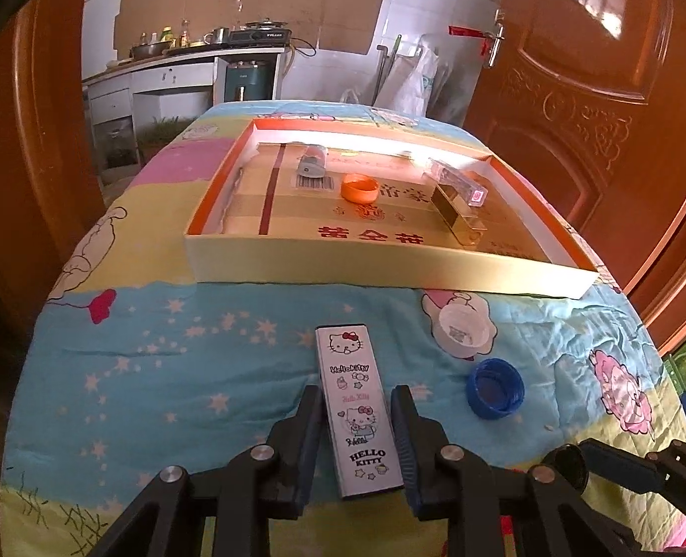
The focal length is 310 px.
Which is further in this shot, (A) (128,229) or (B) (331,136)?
(B) (331,136)

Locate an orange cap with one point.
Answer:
(359, 188)

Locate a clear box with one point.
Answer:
(456,174)

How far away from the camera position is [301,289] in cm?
16.9

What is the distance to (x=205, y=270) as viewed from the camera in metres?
0.157

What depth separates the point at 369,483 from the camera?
0.091 meters

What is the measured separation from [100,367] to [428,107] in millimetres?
1780

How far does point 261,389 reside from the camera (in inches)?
4.89

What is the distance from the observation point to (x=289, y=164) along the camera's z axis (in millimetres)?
276

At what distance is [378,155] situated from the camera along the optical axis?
1.099ft

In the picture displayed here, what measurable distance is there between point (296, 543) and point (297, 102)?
637mm

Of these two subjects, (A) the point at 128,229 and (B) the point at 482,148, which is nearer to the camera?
(A) the point at 128,229

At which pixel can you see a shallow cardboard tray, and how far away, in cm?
(362, 262), 16.4 cm

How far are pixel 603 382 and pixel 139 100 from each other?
2.072m

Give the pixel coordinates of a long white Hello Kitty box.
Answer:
(349, 361)

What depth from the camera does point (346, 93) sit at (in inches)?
45.57

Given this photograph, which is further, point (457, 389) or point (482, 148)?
point (482, 148)

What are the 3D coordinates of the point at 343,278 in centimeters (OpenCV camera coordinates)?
(0.0, 0.0, 17.2)

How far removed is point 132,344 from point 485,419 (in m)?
0.181

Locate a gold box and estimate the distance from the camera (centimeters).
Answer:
[461, 212], 22.6 centimeters

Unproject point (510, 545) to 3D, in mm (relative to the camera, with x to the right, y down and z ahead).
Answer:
(73, 114, 79)

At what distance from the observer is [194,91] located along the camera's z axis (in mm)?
1424
